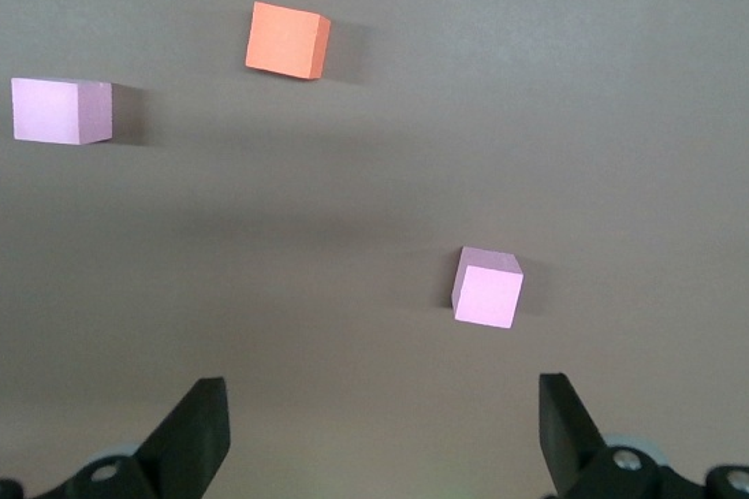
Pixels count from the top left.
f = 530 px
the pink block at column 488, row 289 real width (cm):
6.7
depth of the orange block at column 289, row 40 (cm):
49.0
